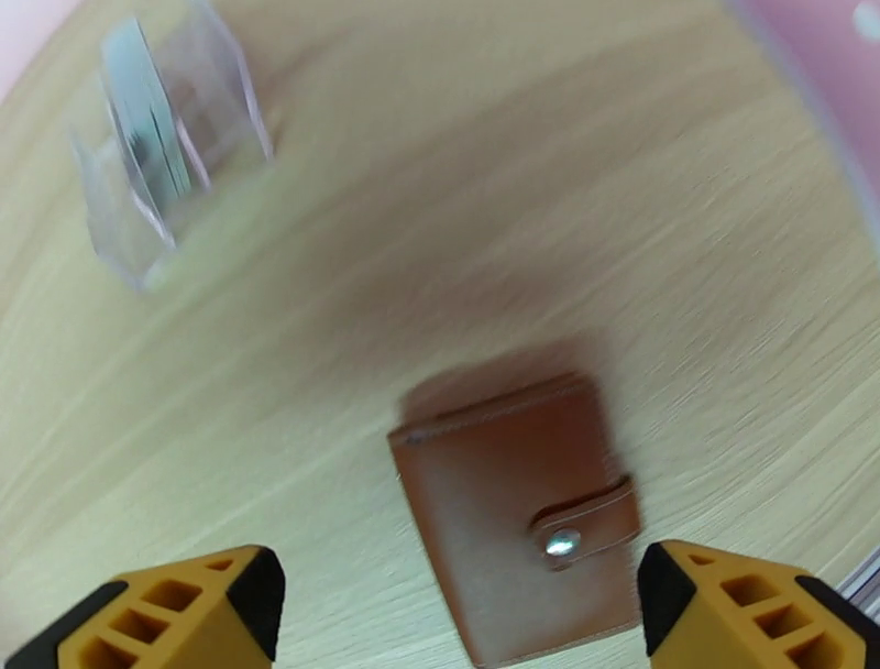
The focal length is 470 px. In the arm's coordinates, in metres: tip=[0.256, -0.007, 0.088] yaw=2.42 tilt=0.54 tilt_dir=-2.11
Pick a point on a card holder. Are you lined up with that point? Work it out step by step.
Card holder: pixel (524, 505)
Where the gripper would land: (482, 501)
Error right in the image ≈ 0.014 m
Error up in the image ≈ -0.001 m
Image right, in the arm's axes = (cos(yaw), sin(yaw)) = (cos(2.42), sin(2.42)) = (-0.751, 0.661)
Image up, in the arm's axes = (-sin(yaw), cos(yaw)) = (-0.661, -0.751)
Move = error right * image right + error up * image up = 0.014 * (-0.751, 0.661) + (-0.001) * (-0.661, -0.751) = (-0.010, 0.010) m
New position = tip + move = (0.256, -0.007) + (-0.010, 0.010) = (0.246, 0.003) m
Length of the move = sqrt((-0.010)^2 + 0.010^2) = 0.014 m
Lined up (within 0.02 m)? 0.014 < 0.02, so yes
